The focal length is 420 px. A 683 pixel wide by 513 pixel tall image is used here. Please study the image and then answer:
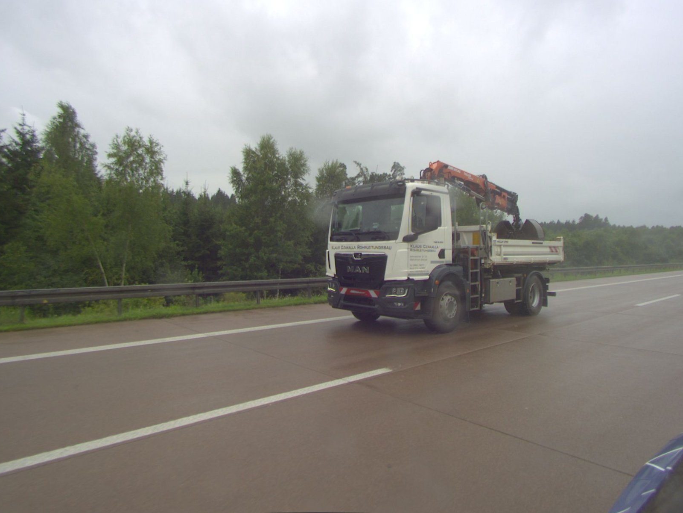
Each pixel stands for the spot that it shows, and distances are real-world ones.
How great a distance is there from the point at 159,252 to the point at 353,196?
23.2 metres

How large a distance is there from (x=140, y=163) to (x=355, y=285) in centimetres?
2004

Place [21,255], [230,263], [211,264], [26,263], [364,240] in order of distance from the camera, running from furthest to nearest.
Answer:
[211,264] → [230,263] → [26,263] → [21,255] → [364,240]

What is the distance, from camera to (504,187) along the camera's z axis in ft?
40.1

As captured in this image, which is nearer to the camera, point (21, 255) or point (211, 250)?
point (21, 255)

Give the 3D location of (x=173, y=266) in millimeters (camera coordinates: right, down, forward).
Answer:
(-11479, 664, 28407)

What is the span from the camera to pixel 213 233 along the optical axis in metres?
37.4

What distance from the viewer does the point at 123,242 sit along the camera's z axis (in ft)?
81.5

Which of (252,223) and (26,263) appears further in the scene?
(252,223)

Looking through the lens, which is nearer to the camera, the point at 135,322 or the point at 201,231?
the point at 135,322

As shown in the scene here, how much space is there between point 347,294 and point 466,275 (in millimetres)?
3120

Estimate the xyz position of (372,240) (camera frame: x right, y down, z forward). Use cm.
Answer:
(63, -31, 860)

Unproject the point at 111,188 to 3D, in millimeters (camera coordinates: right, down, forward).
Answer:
(-13826, -3913, 24673)

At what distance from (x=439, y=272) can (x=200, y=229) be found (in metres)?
29.6

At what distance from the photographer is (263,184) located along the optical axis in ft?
95.7

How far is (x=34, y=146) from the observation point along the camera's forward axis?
115ft

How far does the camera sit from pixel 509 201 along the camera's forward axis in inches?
495

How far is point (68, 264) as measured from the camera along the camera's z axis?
2312cm

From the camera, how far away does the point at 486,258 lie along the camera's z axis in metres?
9.82

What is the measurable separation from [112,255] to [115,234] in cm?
403

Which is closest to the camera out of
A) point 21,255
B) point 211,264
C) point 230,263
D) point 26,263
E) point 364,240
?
point 364,240

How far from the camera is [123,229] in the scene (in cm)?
2727

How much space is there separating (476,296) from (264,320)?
4.62m
